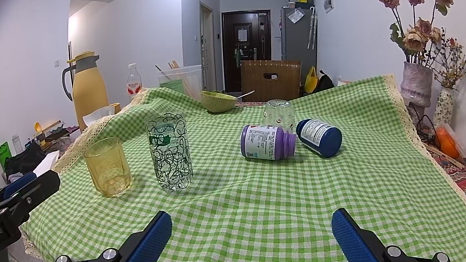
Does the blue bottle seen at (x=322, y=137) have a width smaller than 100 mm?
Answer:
Yep.
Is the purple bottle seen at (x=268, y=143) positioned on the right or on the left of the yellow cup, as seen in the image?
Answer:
Right.
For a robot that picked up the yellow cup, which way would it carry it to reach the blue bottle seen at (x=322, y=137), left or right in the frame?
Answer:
Right.
